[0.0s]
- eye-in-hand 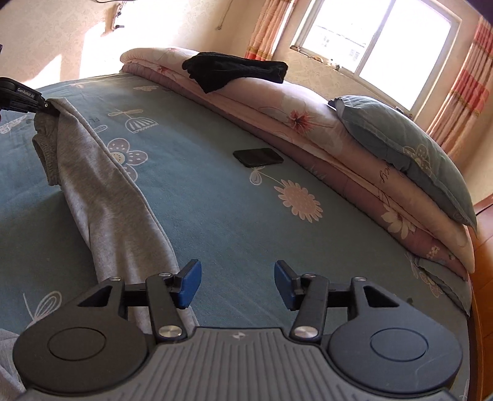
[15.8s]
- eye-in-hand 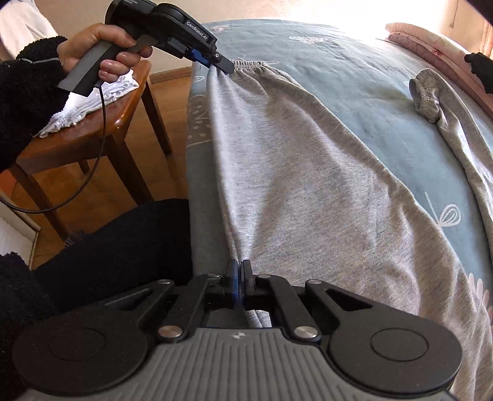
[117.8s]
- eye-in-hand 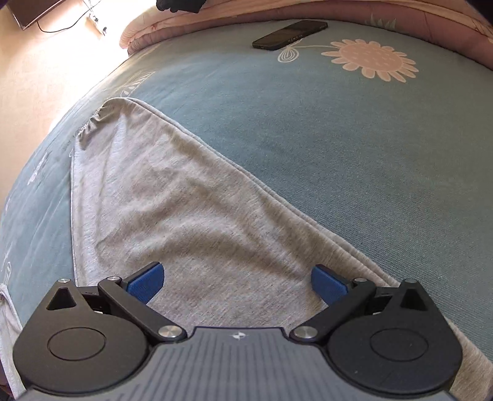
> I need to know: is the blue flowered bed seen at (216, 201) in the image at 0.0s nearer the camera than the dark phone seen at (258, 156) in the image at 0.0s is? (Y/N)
Y
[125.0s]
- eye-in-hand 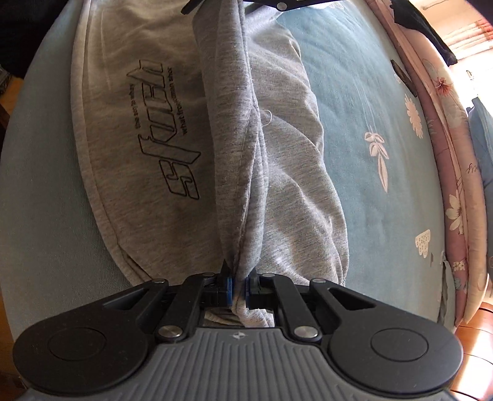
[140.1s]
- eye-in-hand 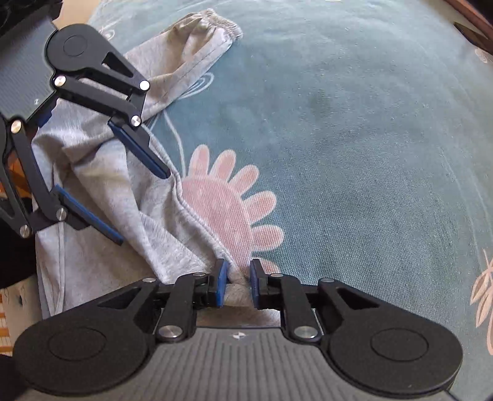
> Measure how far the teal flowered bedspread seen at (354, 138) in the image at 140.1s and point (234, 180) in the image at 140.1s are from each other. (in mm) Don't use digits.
one hundred six millimetres
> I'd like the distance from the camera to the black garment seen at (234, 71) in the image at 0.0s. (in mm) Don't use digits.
seven hundred three millimetres
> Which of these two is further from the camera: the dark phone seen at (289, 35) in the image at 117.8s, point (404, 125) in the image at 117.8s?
the dark phone seen at (289, 35) in the image at 117.8s
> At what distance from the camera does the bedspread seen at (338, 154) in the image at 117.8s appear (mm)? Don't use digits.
one hundred seventy-nine millimetres
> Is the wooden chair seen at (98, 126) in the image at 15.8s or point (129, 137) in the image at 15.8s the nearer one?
the wooden chair seen at (98, 126) in the image at 15.8s
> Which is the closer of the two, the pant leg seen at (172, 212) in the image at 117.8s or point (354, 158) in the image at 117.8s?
point (354, 158) in the image at 117.8s
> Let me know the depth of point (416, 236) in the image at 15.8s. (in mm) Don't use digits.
one hundred sixty millimetres
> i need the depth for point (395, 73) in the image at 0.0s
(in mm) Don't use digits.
one thousand five hundred five millimetres
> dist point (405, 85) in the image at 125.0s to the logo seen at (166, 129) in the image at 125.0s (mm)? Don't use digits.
eight hundred seven millimetres
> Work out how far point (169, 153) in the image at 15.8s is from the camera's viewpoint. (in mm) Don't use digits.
nine hundred forty millimetres
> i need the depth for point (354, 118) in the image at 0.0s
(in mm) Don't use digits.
five hundred twenty-four millimetres
